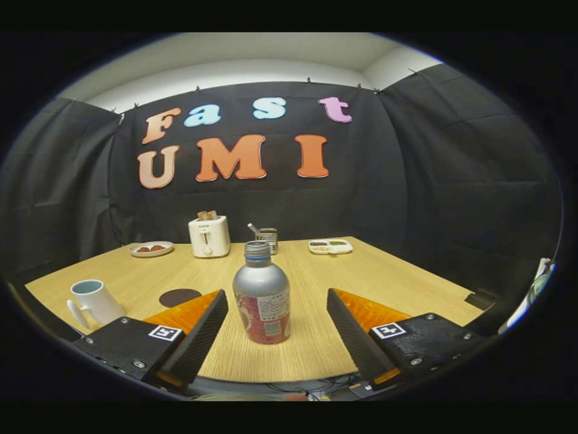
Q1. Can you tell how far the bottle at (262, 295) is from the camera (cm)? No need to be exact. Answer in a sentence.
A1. The estimated depth of the bottle at (262, 295) from the camera is 20 cm.

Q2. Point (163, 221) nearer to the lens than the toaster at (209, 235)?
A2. no

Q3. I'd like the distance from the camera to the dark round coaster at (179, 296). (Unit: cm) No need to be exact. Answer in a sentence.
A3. The dark round coaster at (179, 296) is at a depth of 36 cm.

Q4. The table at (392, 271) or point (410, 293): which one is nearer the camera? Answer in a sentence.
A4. In the comparison between the table at (392, 271) and point (410, 293), the closer to the camera is point (410, 293).

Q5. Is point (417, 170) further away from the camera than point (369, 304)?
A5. yes

